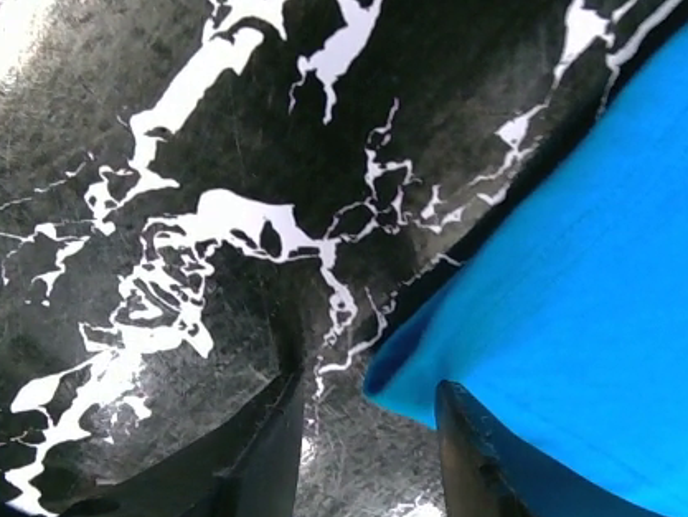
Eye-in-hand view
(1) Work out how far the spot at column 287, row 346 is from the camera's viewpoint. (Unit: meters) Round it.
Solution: 0.15m
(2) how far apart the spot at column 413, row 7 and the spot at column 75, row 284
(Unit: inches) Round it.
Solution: 3in
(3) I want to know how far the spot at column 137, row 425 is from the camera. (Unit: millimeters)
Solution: 158mm
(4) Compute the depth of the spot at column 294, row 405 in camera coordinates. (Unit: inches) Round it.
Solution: 6in
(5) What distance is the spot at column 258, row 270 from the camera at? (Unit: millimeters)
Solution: 137mm
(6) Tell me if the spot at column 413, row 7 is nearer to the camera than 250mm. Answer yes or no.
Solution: Yes
